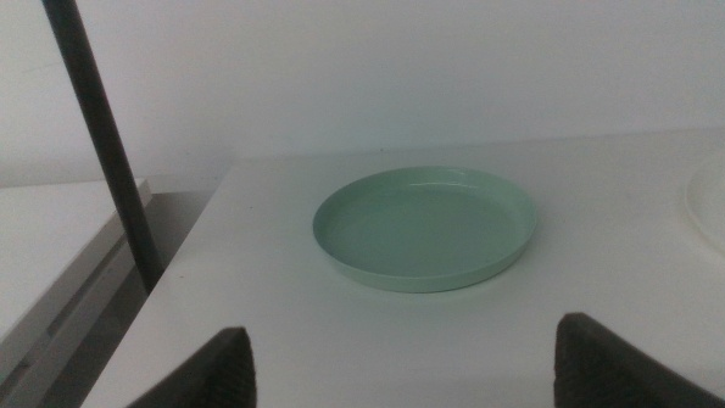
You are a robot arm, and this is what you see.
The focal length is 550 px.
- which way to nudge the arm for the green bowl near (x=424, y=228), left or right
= right
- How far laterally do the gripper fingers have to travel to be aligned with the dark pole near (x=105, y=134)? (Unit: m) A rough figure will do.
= left 0.21
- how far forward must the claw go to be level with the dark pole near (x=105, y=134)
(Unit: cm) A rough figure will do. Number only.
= 29
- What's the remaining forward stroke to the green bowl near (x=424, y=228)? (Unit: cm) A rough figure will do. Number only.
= 35
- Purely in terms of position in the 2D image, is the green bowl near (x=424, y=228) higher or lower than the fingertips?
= higher
